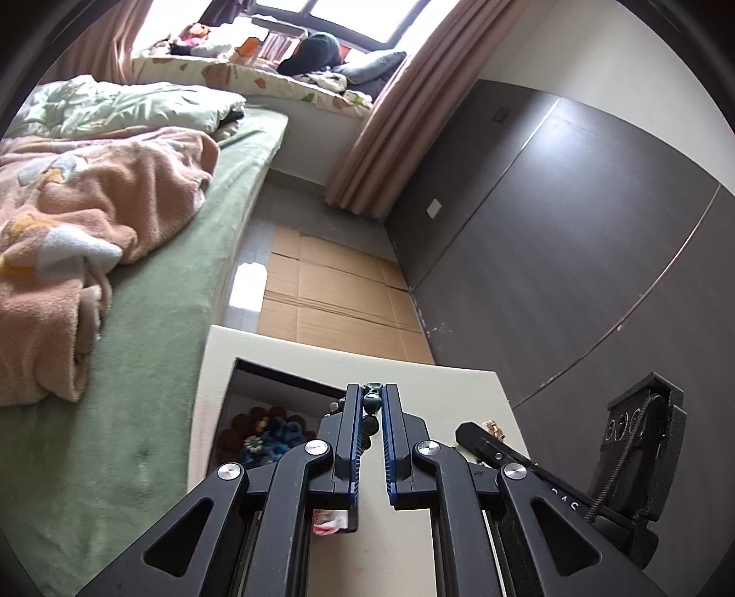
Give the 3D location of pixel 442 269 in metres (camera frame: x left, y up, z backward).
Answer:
(-0.316, 0.218, -1.186)

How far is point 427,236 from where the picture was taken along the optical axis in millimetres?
1329

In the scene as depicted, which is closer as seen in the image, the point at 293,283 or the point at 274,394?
the point at 274,394

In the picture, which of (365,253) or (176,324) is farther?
(365,253)

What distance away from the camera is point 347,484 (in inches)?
2.63

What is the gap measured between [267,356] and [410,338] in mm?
913

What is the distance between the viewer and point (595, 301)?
0.573 metres

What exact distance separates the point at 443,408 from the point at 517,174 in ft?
3.165

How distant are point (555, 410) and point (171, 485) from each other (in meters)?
0.813

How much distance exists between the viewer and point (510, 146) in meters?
0.903

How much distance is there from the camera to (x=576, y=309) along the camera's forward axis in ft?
2.047

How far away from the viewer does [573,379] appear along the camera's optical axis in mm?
592

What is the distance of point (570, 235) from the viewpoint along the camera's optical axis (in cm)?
65.9

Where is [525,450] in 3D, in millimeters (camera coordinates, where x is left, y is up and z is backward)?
(-239, -201, -354)

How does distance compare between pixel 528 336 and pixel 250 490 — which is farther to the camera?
pixel 528 336

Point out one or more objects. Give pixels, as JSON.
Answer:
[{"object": "dark bead strand", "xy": [371, 404]}]

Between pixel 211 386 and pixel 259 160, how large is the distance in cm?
63.9

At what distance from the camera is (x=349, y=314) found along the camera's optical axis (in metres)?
1.070
